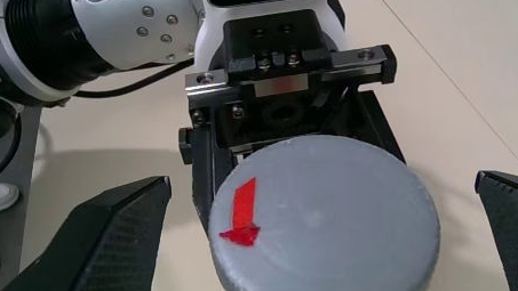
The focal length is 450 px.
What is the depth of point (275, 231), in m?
0.077
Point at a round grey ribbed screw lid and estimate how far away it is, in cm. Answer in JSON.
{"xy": [324, 226], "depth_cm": 7.8}
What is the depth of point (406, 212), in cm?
8.5
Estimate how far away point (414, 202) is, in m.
0.088
